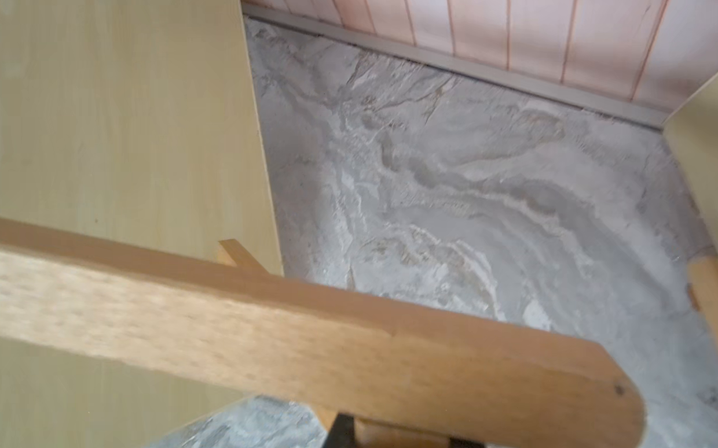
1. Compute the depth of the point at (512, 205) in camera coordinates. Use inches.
15.3
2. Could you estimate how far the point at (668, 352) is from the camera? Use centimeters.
29.5
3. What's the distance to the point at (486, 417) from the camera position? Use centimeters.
7.0
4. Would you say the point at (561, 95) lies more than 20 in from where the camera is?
no
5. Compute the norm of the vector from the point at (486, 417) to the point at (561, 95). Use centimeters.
43.7
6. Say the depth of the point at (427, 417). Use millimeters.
72
